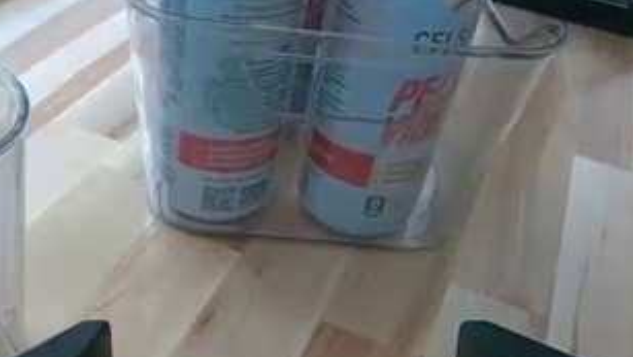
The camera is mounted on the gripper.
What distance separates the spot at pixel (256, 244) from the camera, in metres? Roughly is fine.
I'd estimate 0.31 m.

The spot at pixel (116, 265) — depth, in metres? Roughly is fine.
The depth is 0.28 m.

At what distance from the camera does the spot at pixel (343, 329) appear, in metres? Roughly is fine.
The depth is 0.27 m.

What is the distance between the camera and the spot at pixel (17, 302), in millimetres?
Roughly 253 mm.

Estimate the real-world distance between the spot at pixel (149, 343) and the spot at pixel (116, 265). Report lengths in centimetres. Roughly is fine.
It's about 5 cm.

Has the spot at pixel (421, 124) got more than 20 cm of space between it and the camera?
yes

